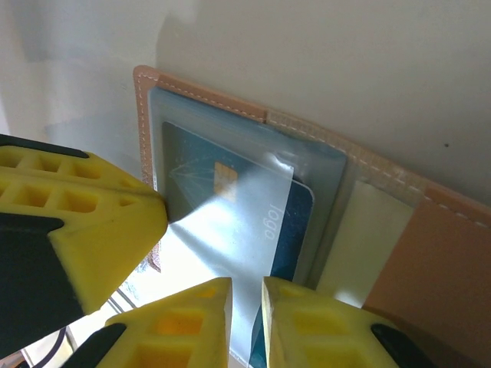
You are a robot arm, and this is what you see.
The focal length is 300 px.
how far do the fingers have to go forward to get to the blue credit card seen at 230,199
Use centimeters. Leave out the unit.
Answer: 1.2
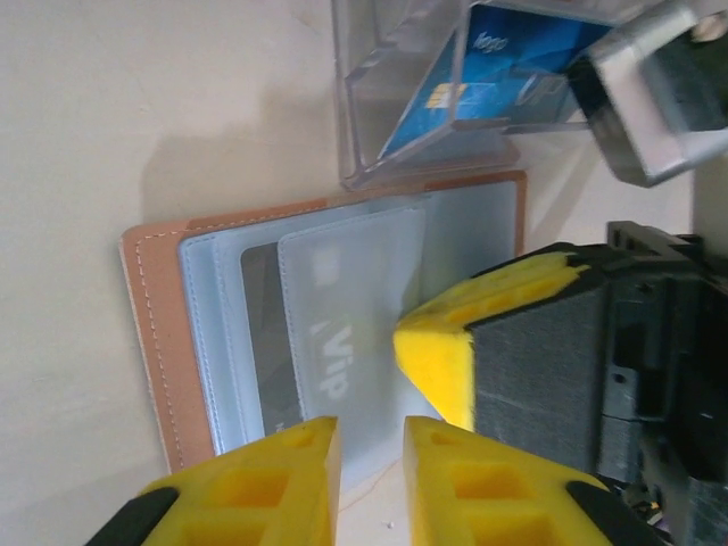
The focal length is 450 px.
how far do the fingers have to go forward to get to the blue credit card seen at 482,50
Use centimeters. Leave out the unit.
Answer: 7.3
